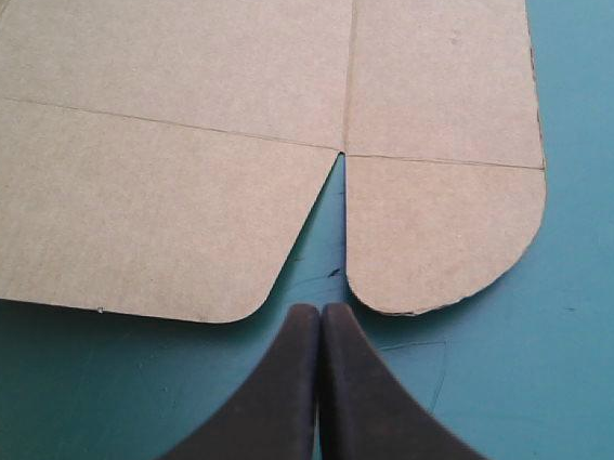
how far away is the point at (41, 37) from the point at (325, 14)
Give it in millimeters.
156 millimeters.
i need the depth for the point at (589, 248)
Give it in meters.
0.243 meters.
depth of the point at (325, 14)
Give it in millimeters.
304 millimeters.
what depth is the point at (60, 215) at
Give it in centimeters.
24.2 centimeters.
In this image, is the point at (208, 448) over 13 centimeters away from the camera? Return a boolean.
False
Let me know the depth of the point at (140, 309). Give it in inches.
8.8 inches.
